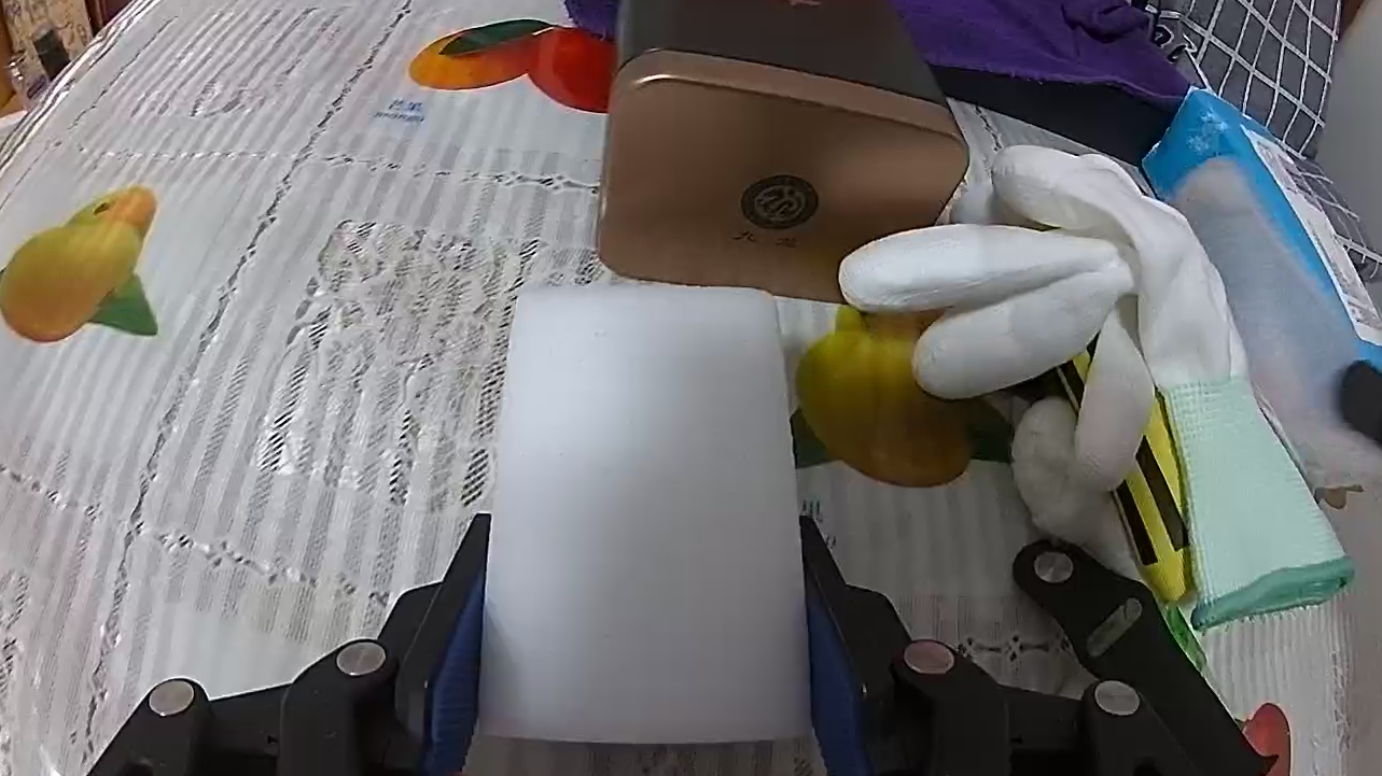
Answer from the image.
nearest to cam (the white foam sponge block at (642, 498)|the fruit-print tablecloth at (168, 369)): white foam sponge block
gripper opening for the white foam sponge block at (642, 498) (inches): 1.9
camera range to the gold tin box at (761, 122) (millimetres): 128
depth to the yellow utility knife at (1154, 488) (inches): 4.8
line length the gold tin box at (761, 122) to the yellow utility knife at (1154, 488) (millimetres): 126
